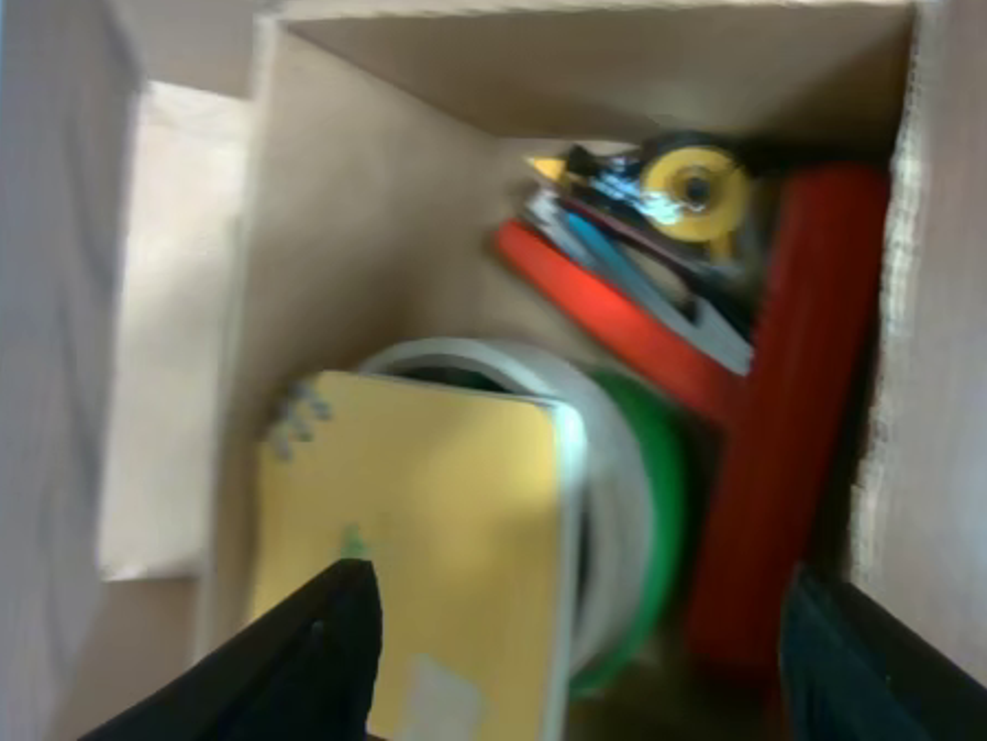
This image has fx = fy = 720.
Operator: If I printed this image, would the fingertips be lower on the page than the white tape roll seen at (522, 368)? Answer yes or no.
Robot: Yes.
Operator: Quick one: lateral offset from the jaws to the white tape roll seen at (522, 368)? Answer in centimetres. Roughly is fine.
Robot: About 1 cm to the left.
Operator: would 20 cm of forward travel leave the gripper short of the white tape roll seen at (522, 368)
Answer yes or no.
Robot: no
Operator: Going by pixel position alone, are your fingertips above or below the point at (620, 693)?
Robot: In the picture, the fingertips are above the point at (620, 693).
